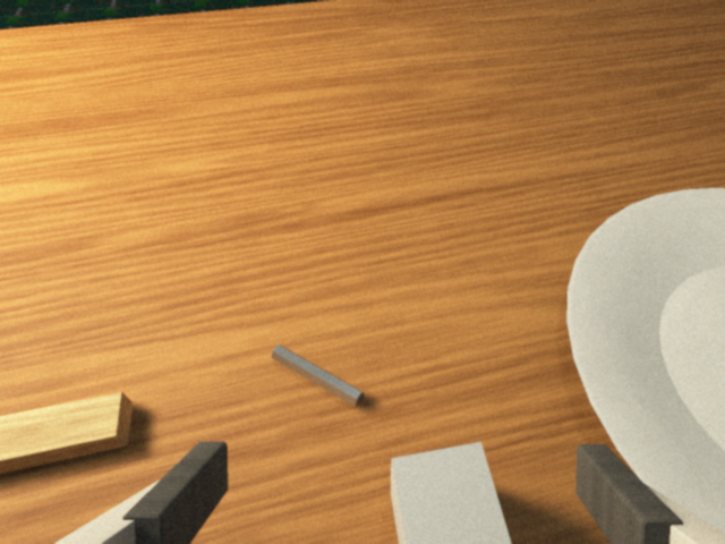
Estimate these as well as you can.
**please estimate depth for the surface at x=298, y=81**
I'd estimate 456 millimeters.

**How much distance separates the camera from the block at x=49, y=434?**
It's roughly 230 millimeters from the lens.

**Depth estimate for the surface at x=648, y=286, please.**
About 276 millimeters from the camera.

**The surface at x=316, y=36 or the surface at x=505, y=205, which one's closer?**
The surface at x=505, y=205, by the look of it.

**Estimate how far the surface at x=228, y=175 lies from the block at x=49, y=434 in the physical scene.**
It's about 207 millimeters.

